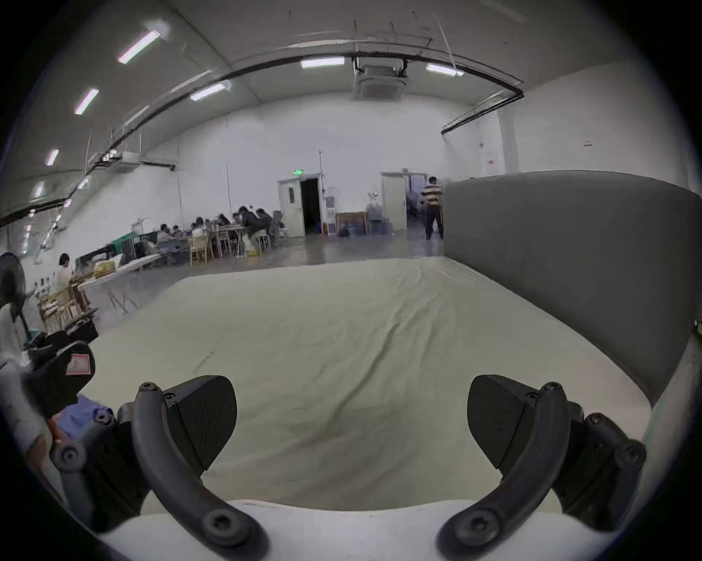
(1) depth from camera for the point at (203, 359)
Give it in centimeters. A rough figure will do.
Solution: 46 cm
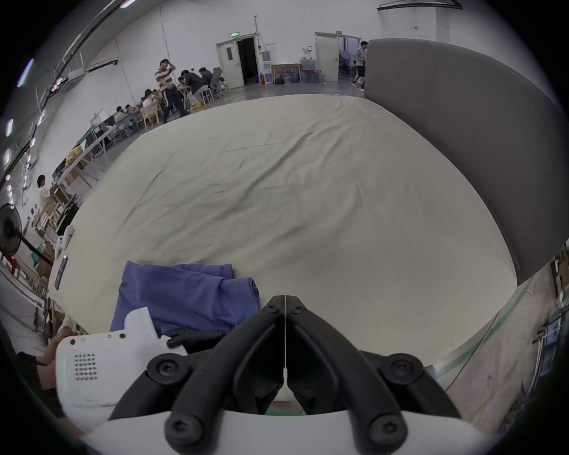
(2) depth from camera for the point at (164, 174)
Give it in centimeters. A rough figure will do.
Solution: 48 cm
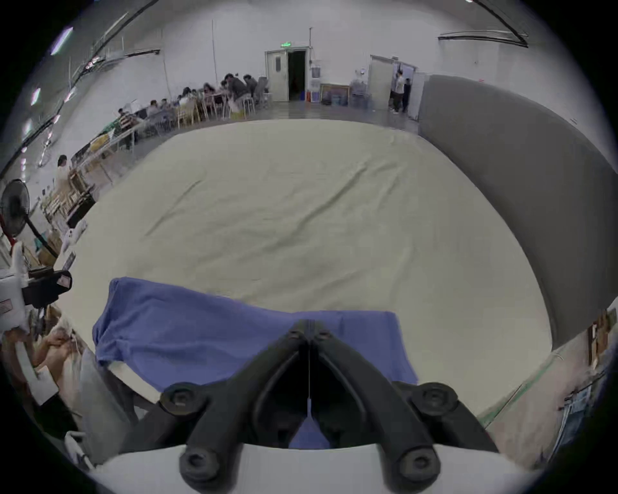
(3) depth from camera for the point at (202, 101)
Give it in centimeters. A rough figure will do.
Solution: 349 cm
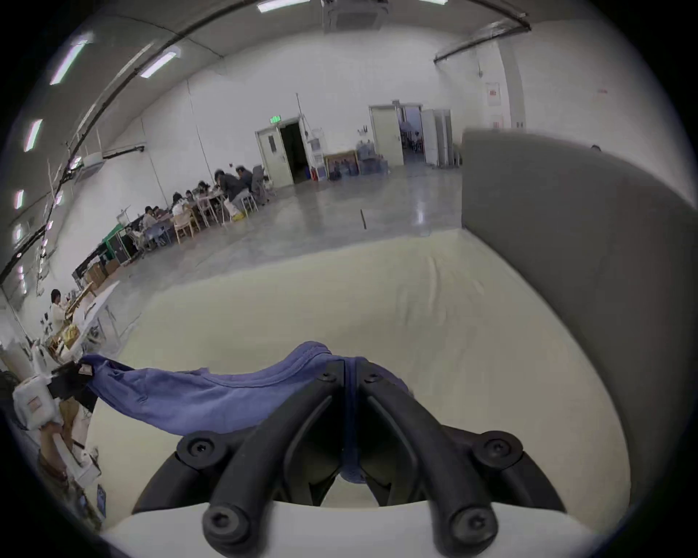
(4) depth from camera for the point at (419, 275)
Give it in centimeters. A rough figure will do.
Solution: 71 cm
